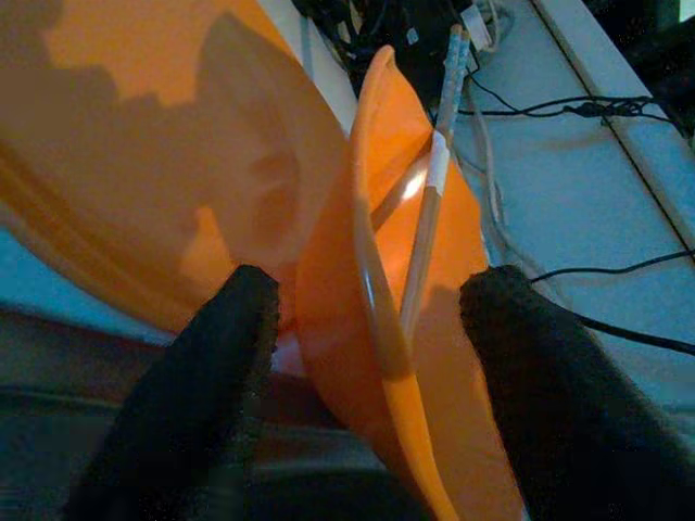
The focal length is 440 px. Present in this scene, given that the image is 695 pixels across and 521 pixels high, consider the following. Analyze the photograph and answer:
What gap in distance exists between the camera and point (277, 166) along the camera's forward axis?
229mm

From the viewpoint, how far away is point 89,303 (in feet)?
0.377

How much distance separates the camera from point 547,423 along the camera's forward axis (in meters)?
0.069

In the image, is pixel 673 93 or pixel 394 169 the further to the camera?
pixel 673 93

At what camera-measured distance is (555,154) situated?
1.576ft

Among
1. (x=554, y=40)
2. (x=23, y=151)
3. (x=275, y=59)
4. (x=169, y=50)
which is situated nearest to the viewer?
(x=23, y=151)

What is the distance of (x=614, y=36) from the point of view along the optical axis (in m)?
0.585

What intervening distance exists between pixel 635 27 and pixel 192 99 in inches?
24.93

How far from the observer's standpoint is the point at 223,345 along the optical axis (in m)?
0.071

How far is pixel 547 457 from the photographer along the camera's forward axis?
0.069 m

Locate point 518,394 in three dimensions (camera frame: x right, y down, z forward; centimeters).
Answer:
(3.1, 2.6, 7.7)

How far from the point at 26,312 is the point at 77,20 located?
11.1 cm

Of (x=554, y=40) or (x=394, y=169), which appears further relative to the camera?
(x=554, y=40)

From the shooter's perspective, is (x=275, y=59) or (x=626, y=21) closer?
(x=275, y=59)

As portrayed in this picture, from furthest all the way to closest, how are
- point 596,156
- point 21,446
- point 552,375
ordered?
point 596,156, point 21,446, point 552,375

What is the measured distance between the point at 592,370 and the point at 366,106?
8.5 centimetres

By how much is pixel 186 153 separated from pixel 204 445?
14.1 cm

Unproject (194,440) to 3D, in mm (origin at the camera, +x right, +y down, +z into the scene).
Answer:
(-21, 26, 60)

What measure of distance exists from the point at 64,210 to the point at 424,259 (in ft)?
0.459

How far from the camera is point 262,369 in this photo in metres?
0.081

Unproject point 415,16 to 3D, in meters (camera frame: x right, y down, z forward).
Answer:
(0.082, -0.269, 0.505)

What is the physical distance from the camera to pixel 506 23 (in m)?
0.598

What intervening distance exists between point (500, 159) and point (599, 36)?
0.553 feet
